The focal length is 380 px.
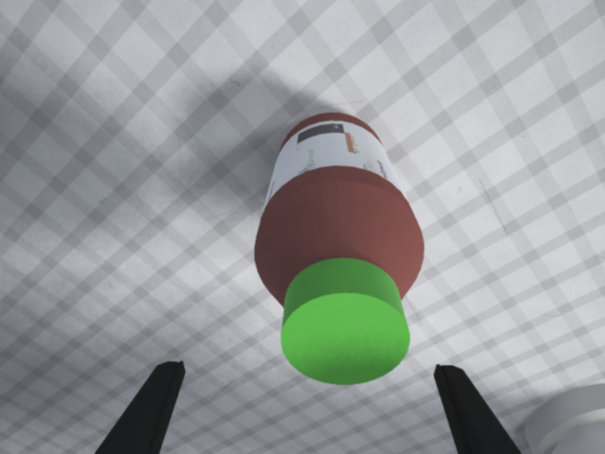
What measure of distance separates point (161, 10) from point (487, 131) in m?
0.15

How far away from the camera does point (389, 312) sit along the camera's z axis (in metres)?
0.08

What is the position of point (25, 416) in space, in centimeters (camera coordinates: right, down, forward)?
(-21.9, 14.9, 29.8)

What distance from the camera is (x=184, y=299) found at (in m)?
0.23

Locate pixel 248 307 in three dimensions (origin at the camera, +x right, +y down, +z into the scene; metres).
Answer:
(-0.033, 0.050, 0.232)

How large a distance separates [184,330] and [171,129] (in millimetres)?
132

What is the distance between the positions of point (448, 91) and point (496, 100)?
0.02 metres

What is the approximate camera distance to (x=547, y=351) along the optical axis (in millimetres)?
242

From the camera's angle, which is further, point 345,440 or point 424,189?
point 345,440

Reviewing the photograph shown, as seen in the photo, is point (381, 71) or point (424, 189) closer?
point (381, 71)

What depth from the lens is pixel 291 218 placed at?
0.10m

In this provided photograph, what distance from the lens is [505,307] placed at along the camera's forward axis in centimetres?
22.5

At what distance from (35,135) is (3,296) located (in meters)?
0.12

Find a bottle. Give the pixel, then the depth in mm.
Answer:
(338,251), 94 mm

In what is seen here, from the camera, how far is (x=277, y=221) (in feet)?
0.35

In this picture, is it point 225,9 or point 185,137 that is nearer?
point 225,9

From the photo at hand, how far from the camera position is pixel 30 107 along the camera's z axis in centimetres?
17.5

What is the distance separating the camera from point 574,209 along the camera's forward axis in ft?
0.63
